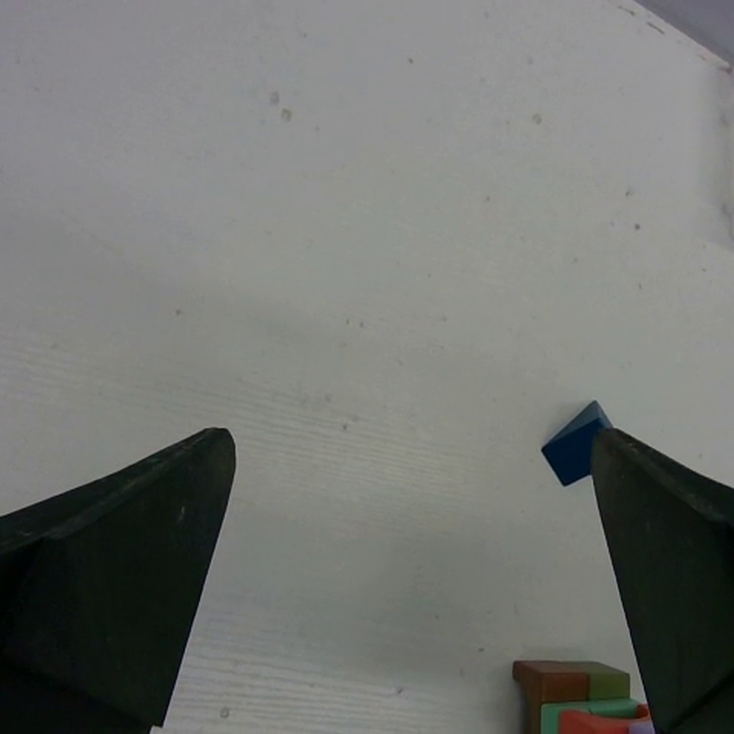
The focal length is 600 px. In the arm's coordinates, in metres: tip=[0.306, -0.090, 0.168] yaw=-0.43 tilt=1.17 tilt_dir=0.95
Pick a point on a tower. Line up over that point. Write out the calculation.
Tower: pixel (583, 696)
Spot straight below the gripper: (279, 508)
Error right in the picture ≈ 0.161 m
Error up in the picture ≈ -0.094 m
Picture right, in the arm's axes = (cos(yaw), sin(yaw)) = (cos(-0.43), sin(-0.43)) = (0.909, -0.417)
Picture up, in the arm's axes = (-sin(yaw), cos(yaw)) = (0.417, 0.909)
Move = error right × picture right + error up × picture up = 0.161 × (0.909, -0.417) + (-0.094) × (0.417, 0.909) = (0.107, -0.153) m
Target = tip + move = (0.306, -0.090) + (0.107, -0.153) = (0.413, -0.243) m
Length of the move = √(0.107² + (-0.153)²) = 0.187 m
Lined up before moving (within 0.02 m)? 0.187 ≥ 0.02, so no
